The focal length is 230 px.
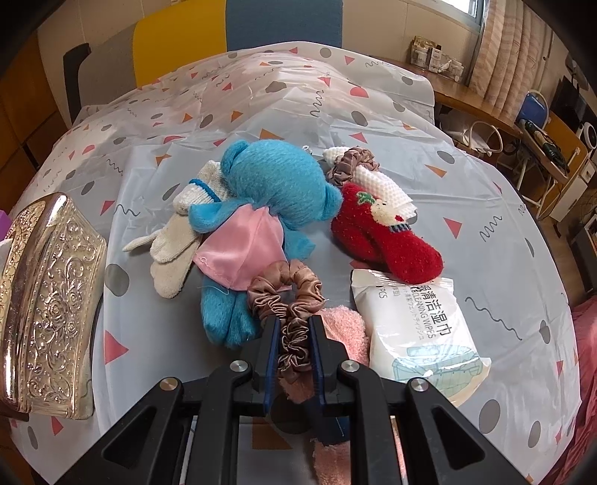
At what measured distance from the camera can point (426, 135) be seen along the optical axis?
0.970ft

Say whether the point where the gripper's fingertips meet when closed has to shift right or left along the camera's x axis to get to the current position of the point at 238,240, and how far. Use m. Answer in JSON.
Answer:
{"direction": "left", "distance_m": 0.036}

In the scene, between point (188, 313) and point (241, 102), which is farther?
point (241, 102)

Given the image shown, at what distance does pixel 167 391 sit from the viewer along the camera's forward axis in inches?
2.37

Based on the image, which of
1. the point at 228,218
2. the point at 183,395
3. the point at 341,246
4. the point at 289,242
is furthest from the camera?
the point at 341,246

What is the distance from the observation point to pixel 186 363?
0.140m

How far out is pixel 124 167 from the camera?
24.1 cm

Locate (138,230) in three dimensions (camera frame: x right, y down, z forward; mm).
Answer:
(-161, -31, 198)

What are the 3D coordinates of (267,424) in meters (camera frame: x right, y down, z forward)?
(-0.017, 0.106, 0.120)

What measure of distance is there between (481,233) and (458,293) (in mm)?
98

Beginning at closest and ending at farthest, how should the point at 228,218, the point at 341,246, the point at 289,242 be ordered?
the point at 228,218 → the point at 289,242 → the point at 341,246

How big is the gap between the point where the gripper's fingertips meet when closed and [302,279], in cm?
2.6

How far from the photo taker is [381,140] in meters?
0.274

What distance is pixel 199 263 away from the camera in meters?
0.139

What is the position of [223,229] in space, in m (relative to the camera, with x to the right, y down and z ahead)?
(-0.046, -0.020, 0.146)

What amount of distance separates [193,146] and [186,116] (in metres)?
0.181

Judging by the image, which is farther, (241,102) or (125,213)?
(241,102)

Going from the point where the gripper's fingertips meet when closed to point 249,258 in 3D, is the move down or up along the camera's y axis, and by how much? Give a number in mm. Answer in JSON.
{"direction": "up", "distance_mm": 37}

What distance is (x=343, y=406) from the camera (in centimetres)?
6.5

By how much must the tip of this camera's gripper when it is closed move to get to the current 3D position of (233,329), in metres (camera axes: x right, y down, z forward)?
(-0.038, 0.006, 0.004)

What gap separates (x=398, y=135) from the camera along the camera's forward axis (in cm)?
28.7

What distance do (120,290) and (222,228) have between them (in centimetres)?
12.4

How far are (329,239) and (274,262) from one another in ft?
0.216

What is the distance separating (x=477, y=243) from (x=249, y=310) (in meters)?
0.239

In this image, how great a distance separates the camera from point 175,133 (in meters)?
0.327

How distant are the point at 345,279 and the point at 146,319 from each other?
16.5cm

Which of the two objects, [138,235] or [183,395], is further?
[138,235]
